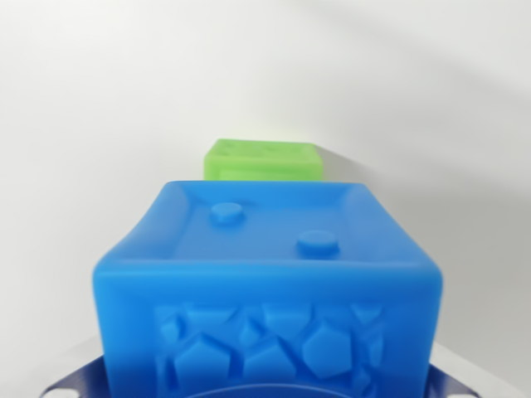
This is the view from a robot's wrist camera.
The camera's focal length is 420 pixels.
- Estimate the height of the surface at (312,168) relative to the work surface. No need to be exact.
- approx. 5 cm
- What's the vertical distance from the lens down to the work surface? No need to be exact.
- approx. 23 cm
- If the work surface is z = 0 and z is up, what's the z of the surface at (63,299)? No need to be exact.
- approx. 0 cm
